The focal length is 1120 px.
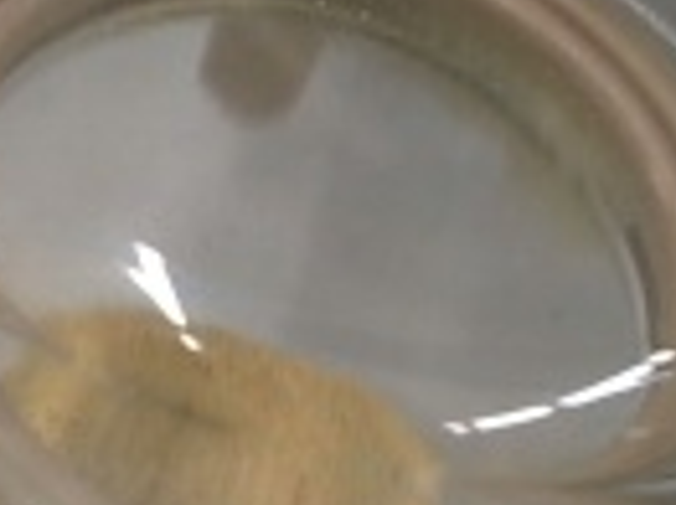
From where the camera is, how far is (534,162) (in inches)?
4.07

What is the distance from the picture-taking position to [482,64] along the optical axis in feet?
0.35

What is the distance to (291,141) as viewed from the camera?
3.89 inches

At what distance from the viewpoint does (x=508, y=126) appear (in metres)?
0.10

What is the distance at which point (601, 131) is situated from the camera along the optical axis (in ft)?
0.33

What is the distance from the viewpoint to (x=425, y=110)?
10.4cm
